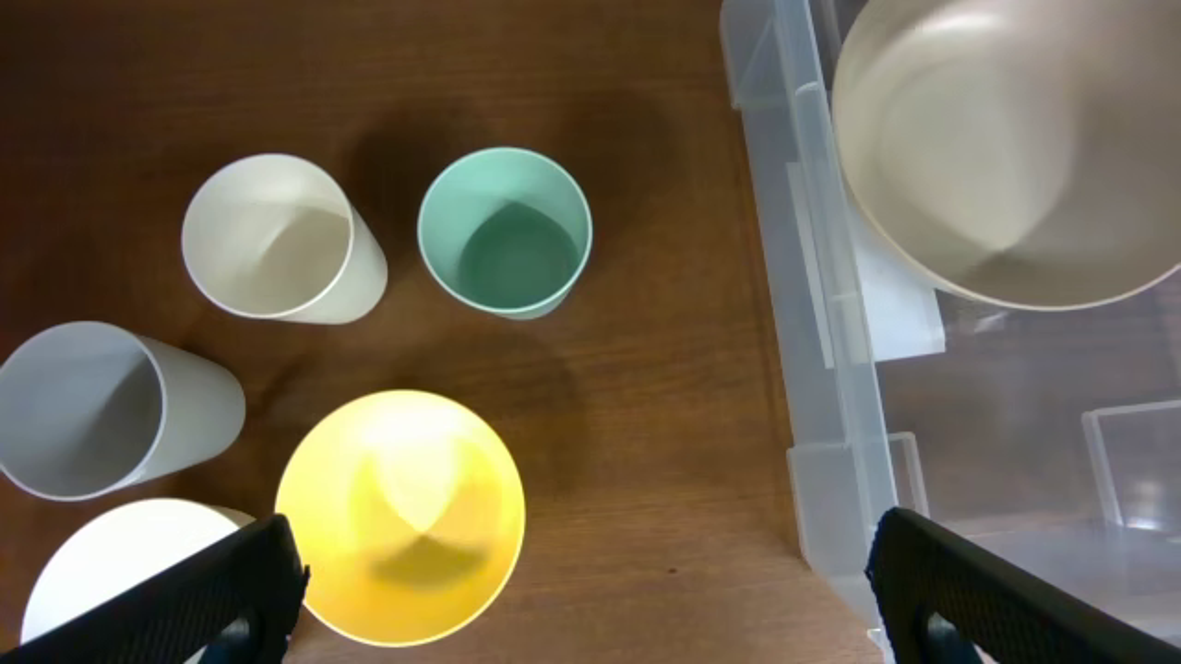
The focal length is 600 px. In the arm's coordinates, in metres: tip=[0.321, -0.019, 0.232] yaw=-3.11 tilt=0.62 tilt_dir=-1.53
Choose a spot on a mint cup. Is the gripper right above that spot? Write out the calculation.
Mint cup: at (506, 233)
Spot straight below the gripper: (592, 466)
Offset right in the image ≈ -0.052 m
Offset up in the image ≈ 0.133 m
Image right, in the arm's axes = (cos(yaw), sin(yaw)) = (cos(-3.11), sin(-3.11)) = (-1.000, -0.032)
Image up, in the arm's axes = (-sin(yaw), cos(yaw)) = (0.032, -1.000)
Move = offset right × image right + offset up × image up = -0.052 × (-1.000, -0.032) + 0.133 × (0.032, -1.000) = (0.056, -0.131) m
Target = tip + move = (0.321, -0.019) + (0.056, -0.131) = (0.377, -0.150) m
Distance to move = √(0.056² + (-0.131)²) = 0.142 m
Lined up (within 0.02 m)? 0.142 ≥ 0.02, so no
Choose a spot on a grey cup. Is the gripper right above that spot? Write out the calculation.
Grey cup: at (102, 410)
Spot straight below the gripper: (592, 466)
Offset right in the image ≈ -0.254 m
Offset up in the image ≈ 0.027 m
Image right, in the arm's axes = (cos(yaw), sin(yaw)) = (cos(-3.11), sin(-3.11)) = (-1.000, -0.032)
Image up, in the arm's axes = (-sin(yaw), cos(yaw)) = (0.032, -1.000)
Move = offset right × image right + offset up × image up = -0.254 × (-1.000, -0.032) + 0.027 × (0.032, -1.000) = (0.255, -0.019) m
Target = tip + move = (0.321, -0.019) + (0.255, -0.019) = (0.576, -0.038) m
Distance to move = √(0.255² + (-0.019)²) = 0.256 m
Lined up (within 0.02 m)? 0.256 ≥ 0.02, so no
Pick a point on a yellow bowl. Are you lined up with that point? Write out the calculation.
Yellow bowl: at (399, 517)
Spot straight below the gripper: (592, 466)
Offset right in the image ≈ -0.106 m
Offset up in the image ≈ -0.029 m
Image right, in the arm's axes = (cos(yaw), sin(yaw)) = (cos(-3.11), sin(-3.11)) = (-1.000, -0.032)
Image up, in the arm's axes = (-sin(yaw), cos(yaw)) = (0.032, -1.000)
Move = offset right × image right + offset up × image up = -0.106 × (-1.000, -0.032) + (-0.029) × (0.032, -1.000) = (0.105, 0.032) m
Target = tip + move = (0.321, -0.019) + (0.105, 0.032) = (0.426, 0.013) m
Distance to move = √(0.105² + 0.032²) = 0.110 m
Lined up (within 0.02 m)? 0.110 ≥ 0.02, so no
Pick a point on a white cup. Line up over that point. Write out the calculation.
White cup: at (277, 235)
Spot straight below the gripper: (592, 466)
Offset right in the image ≈ -0.171 m
Offset up in the image ≈ 0.121 m
Image right, in the arm's axes = (cos(yaw), sin(yaw)) = (cos(-3.11), sin(-3.11)) = (-1.000, -0.032)
Image up, in the arm's axes = (-sin(yaw), cos(yaw)) = (0.032, -1.000)
Move = offset right × image right + offset up × image up = -0.171 × (-1.000, -0.032) + 0.121 × (0.032, -1.000) = (0.175, -0.116) m
Target = tip + move = (0.321, -0.019) + (0.175, -0.116) = (0.496, -0.135) m
Distance to move = √(0.175² + (-0.116)²) = 0.210 m
Already lined up (within 0.02 m)? 0.210 ≥ 0.02, so no
